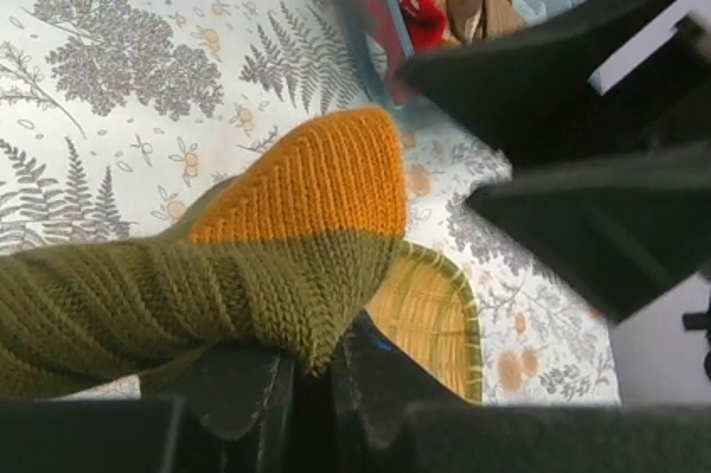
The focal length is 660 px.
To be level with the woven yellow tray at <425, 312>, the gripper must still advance 19.5 centimeters.
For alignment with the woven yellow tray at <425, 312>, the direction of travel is right.
